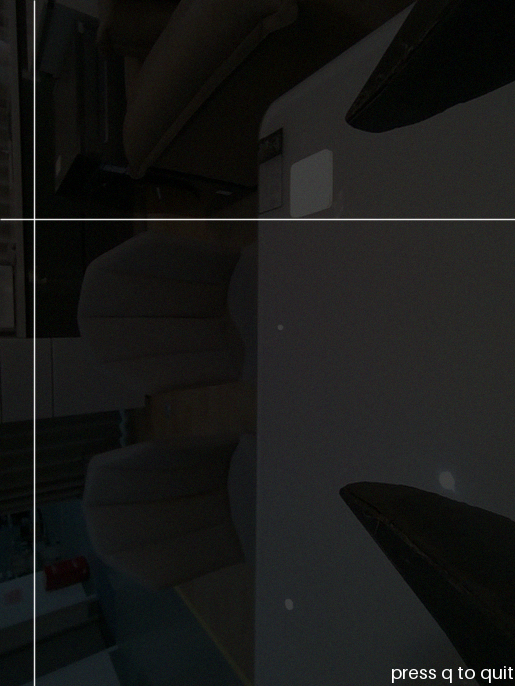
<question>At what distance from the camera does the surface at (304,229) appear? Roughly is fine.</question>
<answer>28 inches</answer>
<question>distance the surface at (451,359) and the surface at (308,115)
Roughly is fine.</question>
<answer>18 inches</answer>
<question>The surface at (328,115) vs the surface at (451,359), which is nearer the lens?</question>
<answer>The surface at (451,359)</answer>
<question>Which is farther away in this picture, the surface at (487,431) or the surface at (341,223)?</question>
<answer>The surface at (341,223)</answer>
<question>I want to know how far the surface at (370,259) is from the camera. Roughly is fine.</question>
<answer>23 inches</answer>
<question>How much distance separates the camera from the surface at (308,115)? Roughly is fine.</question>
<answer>27 inches</answer>
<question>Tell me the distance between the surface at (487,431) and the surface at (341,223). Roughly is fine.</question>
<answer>14 inches</answer>
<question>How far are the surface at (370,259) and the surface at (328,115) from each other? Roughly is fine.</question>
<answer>10 inches</answer>
